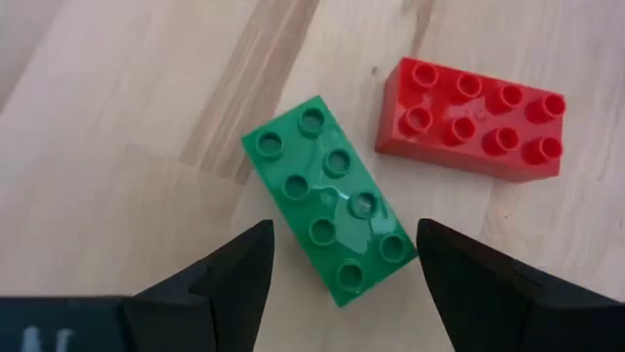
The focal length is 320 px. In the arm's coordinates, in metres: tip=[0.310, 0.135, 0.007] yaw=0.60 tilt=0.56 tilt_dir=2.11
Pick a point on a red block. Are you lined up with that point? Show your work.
Red block: pixel (471, 117)
Where the gripper would land: (345, 231)
Error right in the image ≈ 0.044 m
Error up in the image ≈ 0.040 m
Image right, in the arm's axes = (cos(yaw), sin(yaw)) = (cos(0.60), sin(0.60)) = (0.825, 0.565)
Image up, in the arm's axes = (-sin(yaw), cos(yaw)) = (-0.565, 0.825)
Move = error right × image right + error up × image up = 0.044 × (0.825, 0.565) + 0.040 × (-0.565, 0.825) = (0.014, 0.058) m
Target = tip + move = (0.310, 0.135) + (0.014, 0.058) = (0.324, 0.193) m
Distance to move = √(0.014² + 0.058²) = 0.060 m
Lined up (within 0.02 m)? 0.060 ≥ 0.02, so no
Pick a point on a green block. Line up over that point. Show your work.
Green block: pixel (332, 199)
Where the gripper would land: (345, 231)
Error right in the image ≈ -0.005 m
Error up in the image ≈ 0.011 m
Image right, in the arm's axes = (cos(yaw), sin(yaw)) = (cos(0.60), sin(0.60)) = (0.825, 0.565)
Image up, in the arm's axes = (-sin(yaw), cos(yaw)) = (-0.565, 0.825)
Move = error right × image right + error up × image up = -0.005 × (0.825, 0.565) + 0.011 × (-0.565, 0.825) = (-0.010, 0.006) m
Target = tip + move = (0.310, 0.135) + (-0.010, 0.006) = (0.300, 0.141) m
Distance to move = √((-0.010)² + 0.006²) = 0.012 m
Already lined up (within 0.02 m)? 0.012 < 0.02, so yes
